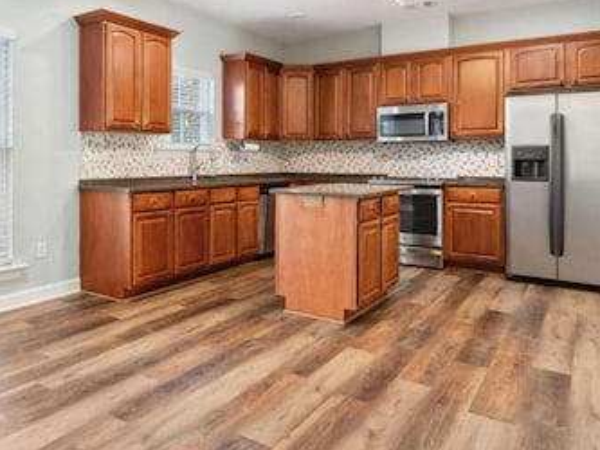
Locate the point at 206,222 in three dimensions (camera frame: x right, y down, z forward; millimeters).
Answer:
(-935, -32, 4944)

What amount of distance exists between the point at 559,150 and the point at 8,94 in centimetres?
487

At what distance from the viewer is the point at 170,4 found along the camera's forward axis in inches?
205

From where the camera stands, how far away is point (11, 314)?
3.61 meters

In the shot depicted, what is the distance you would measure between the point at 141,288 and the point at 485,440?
9.00 feet

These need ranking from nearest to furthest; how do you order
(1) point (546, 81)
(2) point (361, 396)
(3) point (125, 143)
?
(2) point (361, 396), (3) point (125, 143), (1) point (546, 81)

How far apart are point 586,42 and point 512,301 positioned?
9.16 feet

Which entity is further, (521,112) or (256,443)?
(521,112)

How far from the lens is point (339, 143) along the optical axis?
23.7 feet

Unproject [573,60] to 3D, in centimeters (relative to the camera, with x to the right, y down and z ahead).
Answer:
(266, -168, 562)

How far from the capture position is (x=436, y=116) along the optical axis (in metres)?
6.15

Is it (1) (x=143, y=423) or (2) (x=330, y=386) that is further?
(2) (x=330, y=386)

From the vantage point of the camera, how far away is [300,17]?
6.06 m

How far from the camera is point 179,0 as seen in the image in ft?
17.0

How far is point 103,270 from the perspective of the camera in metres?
4.18

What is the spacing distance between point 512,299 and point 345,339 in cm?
193

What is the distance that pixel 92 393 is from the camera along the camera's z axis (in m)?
2.50

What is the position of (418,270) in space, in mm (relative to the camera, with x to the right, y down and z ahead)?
(1173, 448, 5775)

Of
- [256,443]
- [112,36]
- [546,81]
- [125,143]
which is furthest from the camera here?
[546,81]

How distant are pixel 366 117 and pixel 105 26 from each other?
3.61m

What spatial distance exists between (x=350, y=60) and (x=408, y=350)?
4.40 meters

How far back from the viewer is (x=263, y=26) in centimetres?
641
